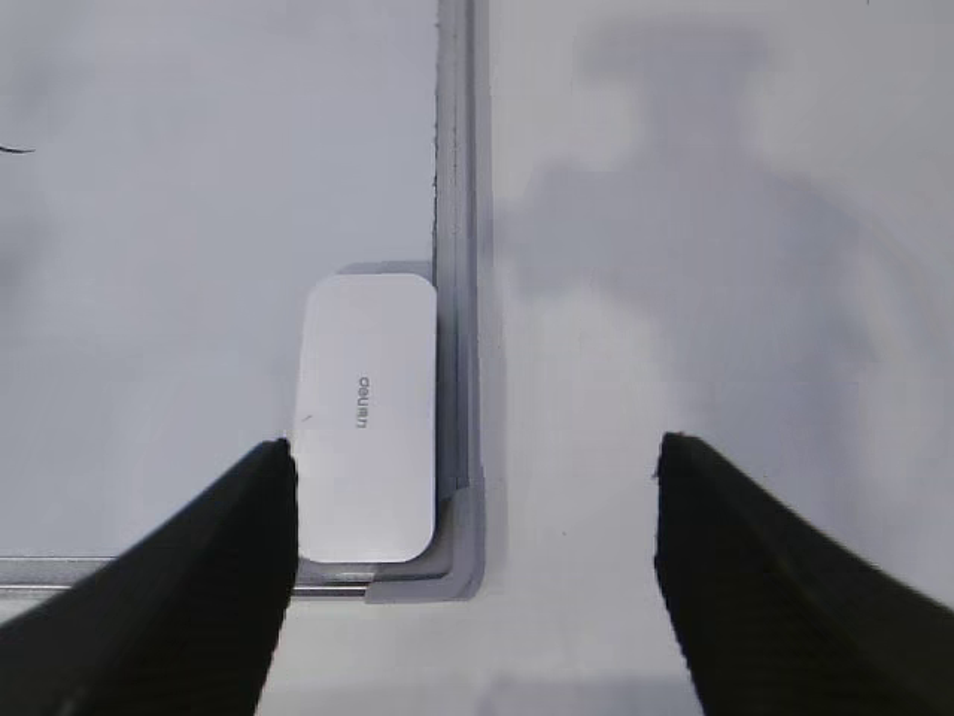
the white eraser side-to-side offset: left 44 millimeters
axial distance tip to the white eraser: 165 millimeters
